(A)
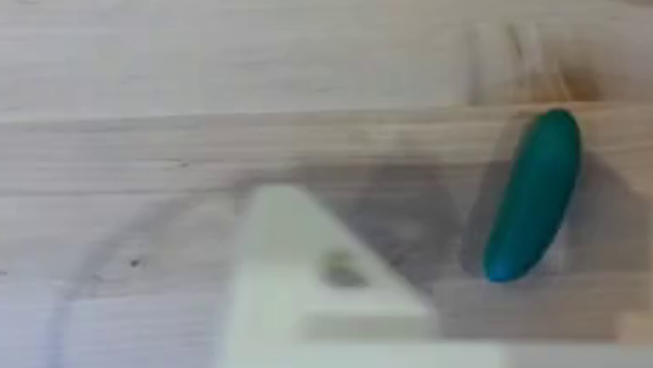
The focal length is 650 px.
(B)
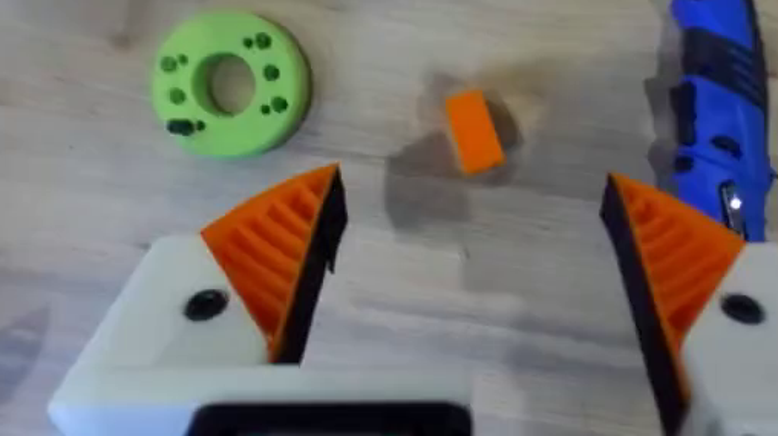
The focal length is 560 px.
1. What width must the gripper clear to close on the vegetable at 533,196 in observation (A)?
I'd estimate 29 millimetres.
